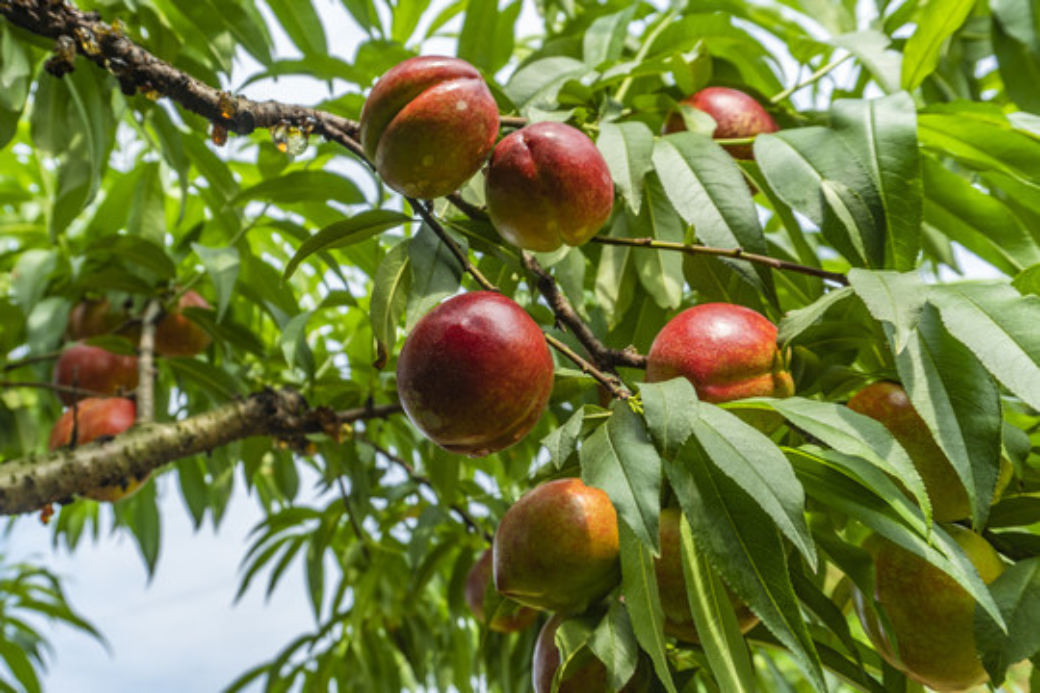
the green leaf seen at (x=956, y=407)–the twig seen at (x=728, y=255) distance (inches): 5
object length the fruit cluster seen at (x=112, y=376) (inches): 6
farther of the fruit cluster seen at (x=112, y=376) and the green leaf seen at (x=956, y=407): fruit cluster
